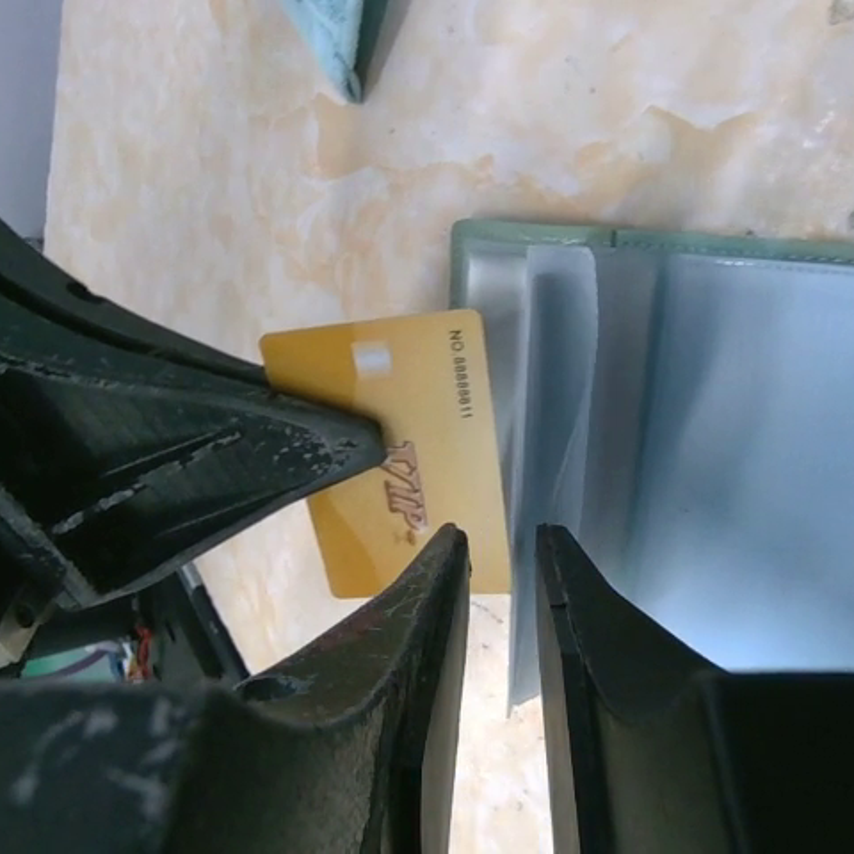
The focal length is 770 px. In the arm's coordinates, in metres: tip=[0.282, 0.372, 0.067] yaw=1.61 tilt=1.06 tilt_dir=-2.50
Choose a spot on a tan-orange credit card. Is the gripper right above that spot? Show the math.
Tan-orange credit card: at (395, 369)
Going straight down, the gripper lands at: (642, 511)
Gap right in the image: about -0.050 m
Gap up in the image: about 0.033 m
Image right, in the arm's axes = (cos(yaw), sin(yaw)) = (cos(1.61), sin(1.61)) = (-0.039, 0.999)
Image up, in the arm's axes = (-sin(yaw), cos(yaw)) = (-0.999, -0.039)
Move = gap right * image right + gap up * image up = -0.050 * (-0.039, 0.999) + 0.033 * (-0.999, -0.039) = (-0.031, -0.051) m
Target = tip + move = (0.282, 0.372) + (-0.031, -0.051) = (0.251, 0.321) m
Length of the move = sqrt((-0.031)^2 + (-0.051)^2) = 0.060 m
Lined up (within 0.02 m)? 0.060 >= 0.02, so no
